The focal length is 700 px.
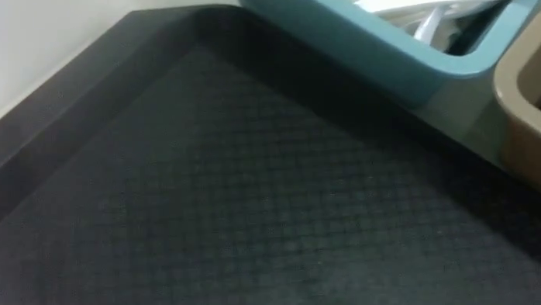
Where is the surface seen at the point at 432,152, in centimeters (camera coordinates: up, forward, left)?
(0.0, 50.1, -11.7)

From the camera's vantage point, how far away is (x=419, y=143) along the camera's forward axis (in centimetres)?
50.3

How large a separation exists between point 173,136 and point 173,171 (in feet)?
0.09

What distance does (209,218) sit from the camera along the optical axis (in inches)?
18.20

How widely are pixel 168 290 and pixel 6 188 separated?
0.12 meters

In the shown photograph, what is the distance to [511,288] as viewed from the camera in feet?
1.47

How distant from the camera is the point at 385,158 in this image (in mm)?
497

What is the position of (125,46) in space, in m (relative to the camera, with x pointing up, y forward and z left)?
(0.071, 0.504, 0.098)

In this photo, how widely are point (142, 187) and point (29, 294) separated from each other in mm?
95

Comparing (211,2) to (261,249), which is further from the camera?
(211,2)

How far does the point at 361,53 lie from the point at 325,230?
12.4 centimetres

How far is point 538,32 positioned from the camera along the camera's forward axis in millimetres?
432

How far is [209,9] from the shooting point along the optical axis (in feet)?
1.77

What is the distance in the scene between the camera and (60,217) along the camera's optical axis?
45.6cm

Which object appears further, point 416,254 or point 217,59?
point 217,59

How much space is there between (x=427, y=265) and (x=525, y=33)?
16.0 cm

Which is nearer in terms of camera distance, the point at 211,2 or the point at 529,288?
the point at 529,288

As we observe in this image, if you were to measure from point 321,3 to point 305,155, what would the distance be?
10.7 cm

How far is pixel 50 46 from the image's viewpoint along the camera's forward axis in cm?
49.2

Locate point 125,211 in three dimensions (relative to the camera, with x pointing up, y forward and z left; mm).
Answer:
(-38, 461, 92)

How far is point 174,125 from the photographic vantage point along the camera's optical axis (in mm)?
499
